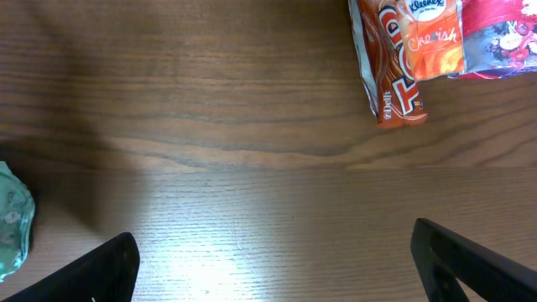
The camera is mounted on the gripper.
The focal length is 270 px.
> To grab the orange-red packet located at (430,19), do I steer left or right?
right
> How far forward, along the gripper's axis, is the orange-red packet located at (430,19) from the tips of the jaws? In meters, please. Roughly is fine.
0.19 meters along the approach axis.
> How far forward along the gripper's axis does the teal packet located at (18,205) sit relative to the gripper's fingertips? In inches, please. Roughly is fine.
Approximately 5 inches.
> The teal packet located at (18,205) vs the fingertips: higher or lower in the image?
The teal packet located at (18,205) is higher in the image.
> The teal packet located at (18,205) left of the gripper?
yep
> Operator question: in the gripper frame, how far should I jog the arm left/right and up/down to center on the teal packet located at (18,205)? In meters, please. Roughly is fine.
Shift 0.22 meters left and 0.07 meters down.
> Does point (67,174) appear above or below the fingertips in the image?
In the image, point (67,174) is above the fingertips.
